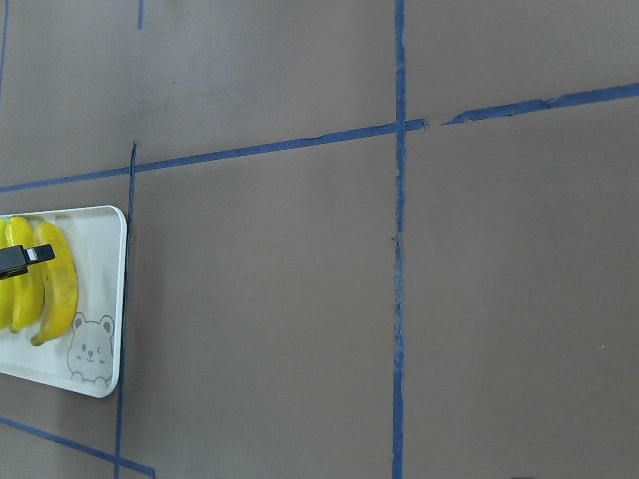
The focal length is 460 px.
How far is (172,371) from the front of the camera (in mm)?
581

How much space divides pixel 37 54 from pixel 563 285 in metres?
0.900

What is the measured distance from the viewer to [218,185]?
22.29 inches

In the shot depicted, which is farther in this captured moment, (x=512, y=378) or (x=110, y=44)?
(x=110, y=44)

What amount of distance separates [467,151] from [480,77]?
0.067 m

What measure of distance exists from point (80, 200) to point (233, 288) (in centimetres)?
33.8

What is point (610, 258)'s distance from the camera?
352 mm

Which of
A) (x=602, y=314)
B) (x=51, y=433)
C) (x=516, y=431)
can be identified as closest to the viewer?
(x=602, y=314)

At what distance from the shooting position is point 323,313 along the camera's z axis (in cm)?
47.6

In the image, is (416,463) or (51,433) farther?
(51,433)

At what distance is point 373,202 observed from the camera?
457 mm

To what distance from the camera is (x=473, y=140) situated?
412mm

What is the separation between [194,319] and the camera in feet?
1.868

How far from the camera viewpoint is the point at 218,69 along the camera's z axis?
0.581 metres

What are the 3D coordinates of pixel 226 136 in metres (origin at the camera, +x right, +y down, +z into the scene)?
(-0.116, -0.125, 0.565)

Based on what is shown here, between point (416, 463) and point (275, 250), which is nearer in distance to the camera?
point (416, 463)

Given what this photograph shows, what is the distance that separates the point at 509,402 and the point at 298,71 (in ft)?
1.294

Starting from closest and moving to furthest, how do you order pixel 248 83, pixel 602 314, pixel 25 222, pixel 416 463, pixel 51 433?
pixel 602 314, pixel 416 463, pixel 248 83, pixel 51 433, pixel 25 222

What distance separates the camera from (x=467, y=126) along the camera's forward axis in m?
0.415

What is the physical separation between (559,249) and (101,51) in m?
0.699

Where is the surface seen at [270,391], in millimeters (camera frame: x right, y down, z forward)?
(-55, 168, 503)

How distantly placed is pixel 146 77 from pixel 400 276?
1.541 feet

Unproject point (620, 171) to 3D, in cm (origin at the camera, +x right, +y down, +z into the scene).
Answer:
(23.0, -5.1, 35.3)
